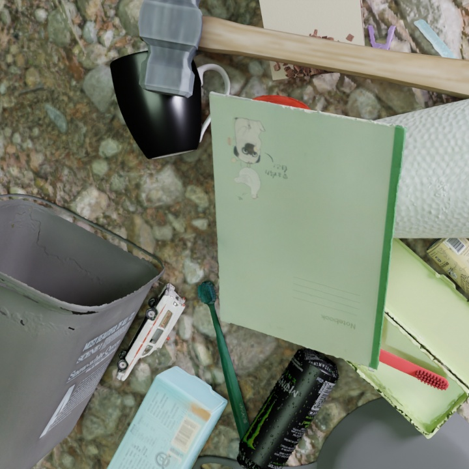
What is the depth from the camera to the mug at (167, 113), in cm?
62.3
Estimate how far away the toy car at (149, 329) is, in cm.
66.3
